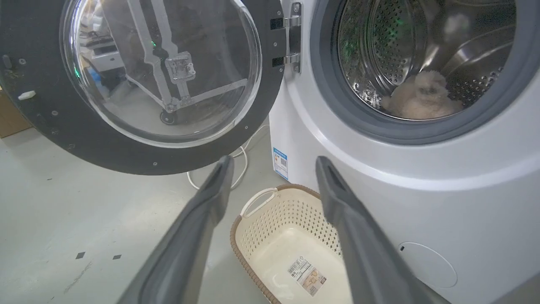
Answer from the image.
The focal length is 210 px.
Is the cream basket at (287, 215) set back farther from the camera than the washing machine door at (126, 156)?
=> yes
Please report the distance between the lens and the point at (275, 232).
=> roughly 0.59 m
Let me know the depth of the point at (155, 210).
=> roughly 0.71 m
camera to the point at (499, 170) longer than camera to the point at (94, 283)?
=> no
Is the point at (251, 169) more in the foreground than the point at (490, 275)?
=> no
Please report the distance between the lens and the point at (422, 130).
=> roughly 0.34 m
